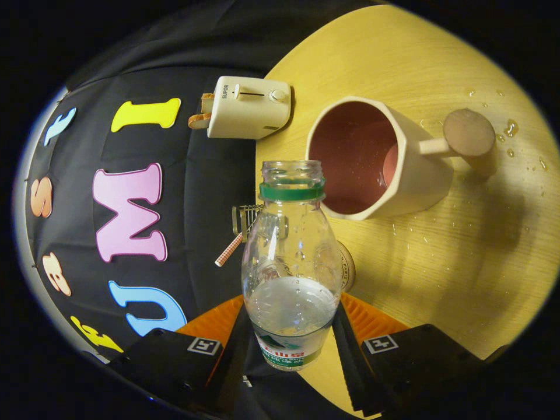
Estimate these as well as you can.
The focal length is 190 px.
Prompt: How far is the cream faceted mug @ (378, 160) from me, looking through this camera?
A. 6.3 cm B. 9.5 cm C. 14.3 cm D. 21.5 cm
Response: C. 14.3 cm

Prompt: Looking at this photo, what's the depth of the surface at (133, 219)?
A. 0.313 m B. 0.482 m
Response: B. 0.482 m

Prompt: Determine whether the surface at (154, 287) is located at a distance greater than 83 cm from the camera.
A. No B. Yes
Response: A. No

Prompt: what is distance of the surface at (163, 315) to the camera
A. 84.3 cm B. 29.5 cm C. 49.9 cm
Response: C. 49.9 cm

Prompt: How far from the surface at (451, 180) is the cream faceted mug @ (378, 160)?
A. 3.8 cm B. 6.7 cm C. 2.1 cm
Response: B. 6.7 cm

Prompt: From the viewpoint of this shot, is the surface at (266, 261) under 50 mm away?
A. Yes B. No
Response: B. No

